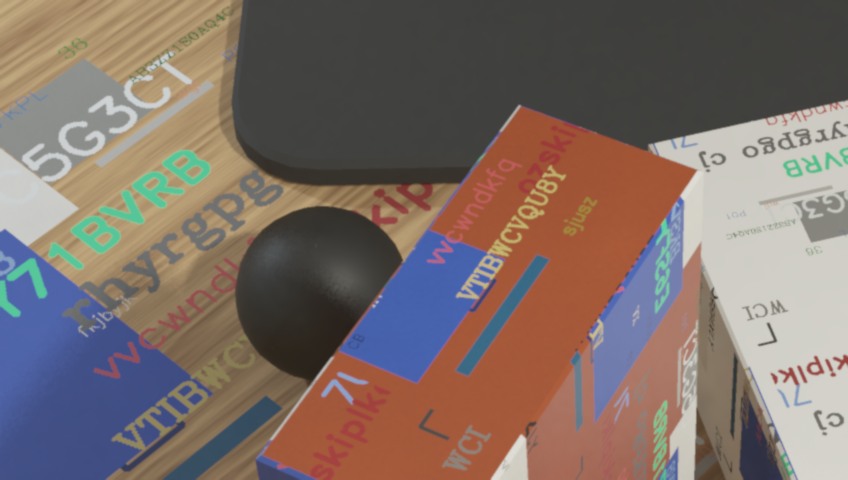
In terms of distance to the camera, which is greater: the ball located at (311, 284) or the spot at (581, 1)?
the spot at (581, 1)
what is distance of the spot at (135, 284) to the camera
approximately 65.1 cm
Any idea how far the spot at (581, 1) is from the ball located at (311, 284)?
approximately 14.4 cm
